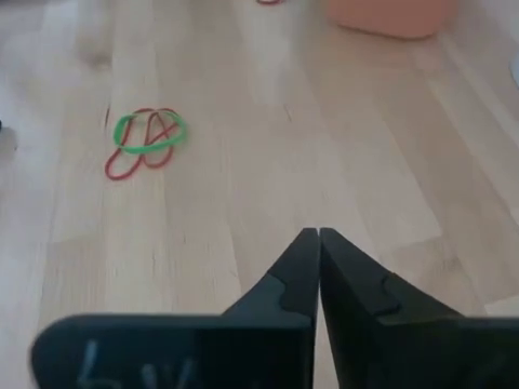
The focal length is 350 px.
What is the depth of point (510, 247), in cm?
22.3
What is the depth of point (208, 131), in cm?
30.6
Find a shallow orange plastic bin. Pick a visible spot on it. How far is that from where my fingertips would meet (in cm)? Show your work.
Where the fingertips would meet: pixel (317, 253), depth ≈ 10.9 cm
Shallow orange plastic bin: pixel (397, 17), depth ≈ 31.1 cm
Forward = object depth − fingertip depth = 31.1 − 10.9 = 20.2 cm
Right of the fingertips ≈ 9.1 cm
Down from the fingertips ≈ -17.5 cm
Straight-line distance = √(forward² + right² + down²) = √(20.2² + 9.1² + (-17.5)²) = 28.2 cm
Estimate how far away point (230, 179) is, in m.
0.277
